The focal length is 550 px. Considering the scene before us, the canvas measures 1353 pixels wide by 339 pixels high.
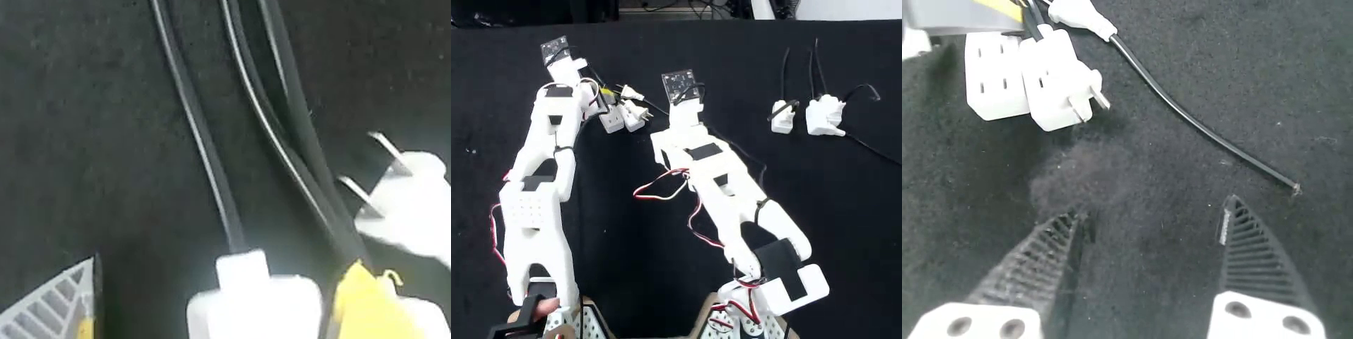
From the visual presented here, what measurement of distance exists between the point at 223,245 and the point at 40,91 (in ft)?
0.173

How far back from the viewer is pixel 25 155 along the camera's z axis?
0.375 feet

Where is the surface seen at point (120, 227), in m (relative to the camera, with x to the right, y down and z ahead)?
(-0.023, 0.013, 0.120)

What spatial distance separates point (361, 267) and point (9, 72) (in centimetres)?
8.5

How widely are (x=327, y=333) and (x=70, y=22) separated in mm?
82

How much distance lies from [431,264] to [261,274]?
0.052m

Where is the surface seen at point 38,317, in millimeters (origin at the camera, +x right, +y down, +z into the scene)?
(-35, 28, 100)

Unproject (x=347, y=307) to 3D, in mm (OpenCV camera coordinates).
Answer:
(23, 26, 108)

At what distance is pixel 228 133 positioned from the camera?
127 mm

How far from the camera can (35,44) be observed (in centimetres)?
11.5

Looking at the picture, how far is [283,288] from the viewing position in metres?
0.109

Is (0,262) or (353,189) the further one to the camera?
(353,189)

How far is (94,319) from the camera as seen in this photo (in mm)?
108

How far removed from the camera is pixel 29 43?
4.53 inches

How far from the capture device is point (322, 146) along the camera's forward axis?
0.132m

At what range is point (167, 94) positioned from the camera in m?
0.123

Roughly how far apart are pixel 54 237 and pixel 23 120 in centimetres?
2.6

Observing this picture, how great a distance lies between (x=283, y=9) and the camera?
0.426 ft
